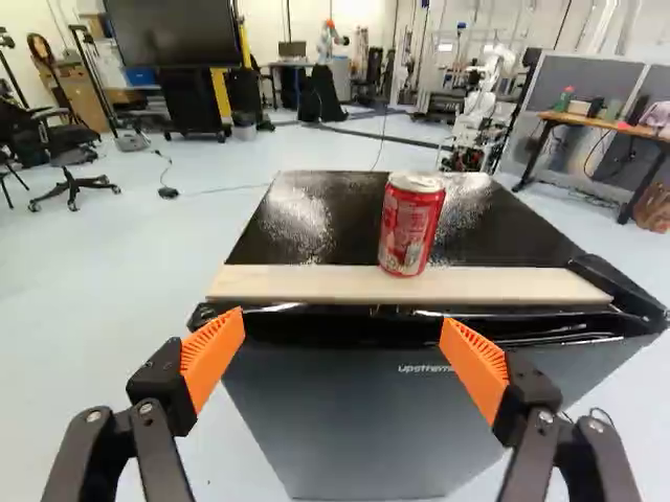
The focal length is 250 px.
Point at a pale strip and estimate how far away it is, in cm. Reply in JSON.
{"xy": [315, 286], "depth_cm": 26.8}
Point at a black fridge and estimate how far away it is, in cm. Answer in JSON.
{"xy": [361, 419], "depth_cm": 34.6}
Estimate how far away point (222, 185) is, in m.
2.470
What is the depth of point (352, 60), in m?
6.894
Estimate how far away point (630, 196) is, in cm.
237.5
